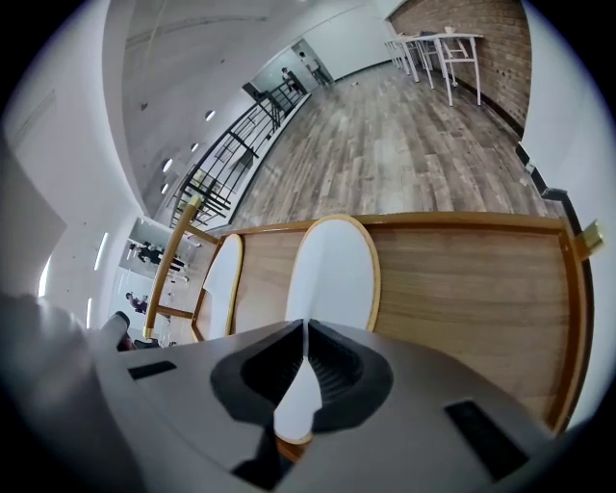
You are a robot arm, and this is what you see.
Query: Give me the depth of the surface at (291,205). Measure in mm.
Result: Roughly 1471 mm.
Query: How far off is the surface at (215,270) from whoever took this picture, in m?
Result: It's 0.303 m away.
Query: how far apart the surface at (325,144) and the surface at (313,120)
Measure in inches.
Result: It's about 55.2 in.
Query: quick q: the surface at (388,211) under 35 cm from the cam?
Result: No
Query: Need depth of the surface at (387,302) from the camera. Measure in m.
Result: Somewhere near 0.119 m.
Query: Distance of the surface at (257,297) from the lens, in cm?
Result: I'd say 22.6 cm.
